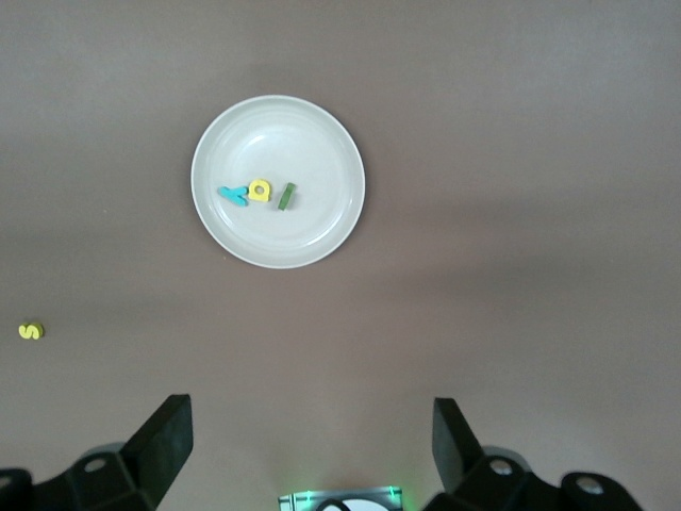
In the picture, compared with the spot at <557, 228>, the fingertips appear lower.
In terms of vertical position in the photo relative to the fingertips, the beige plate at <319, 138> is further up.
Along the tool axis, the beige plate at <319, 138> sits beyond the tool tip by 13.1 in.
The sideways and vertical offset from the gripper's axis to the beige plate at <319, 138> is 0.5 in to the left and 6.3 in up.
